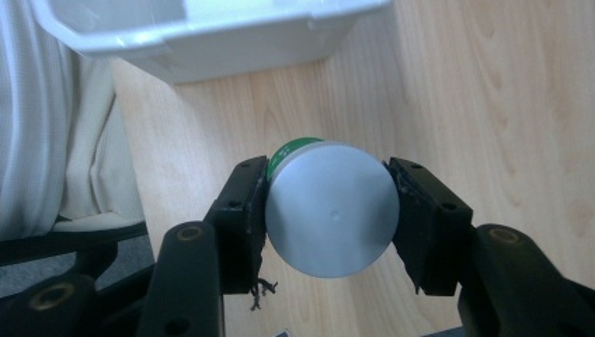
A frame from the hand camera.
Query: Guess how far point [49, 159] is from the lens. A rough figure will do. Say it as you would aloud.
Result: two hundred eighty-eight millimetres
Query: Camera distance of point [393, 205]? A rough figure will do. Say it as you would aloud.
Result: eighty-nine millimetres
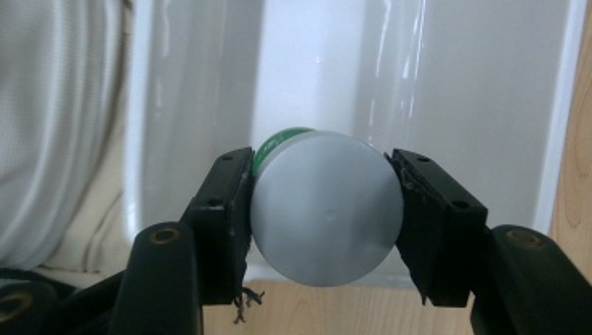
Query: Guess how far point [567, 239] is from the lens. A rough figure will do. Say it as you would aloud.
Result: three hundred millimetres
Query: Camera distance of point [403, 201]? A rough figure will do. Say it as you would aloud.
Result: ninety-one millimetres
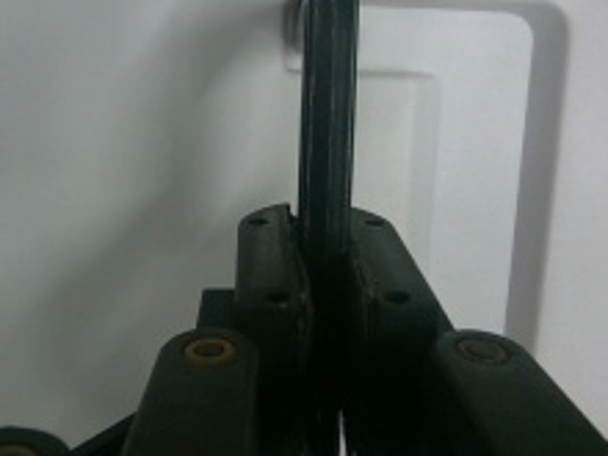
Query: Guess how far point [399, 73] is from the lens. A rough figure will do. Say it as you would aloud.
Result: one hundred thirty millimetres
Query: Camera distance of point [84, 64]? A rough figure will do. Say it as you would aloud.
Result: one hundred twenty-one millimetres
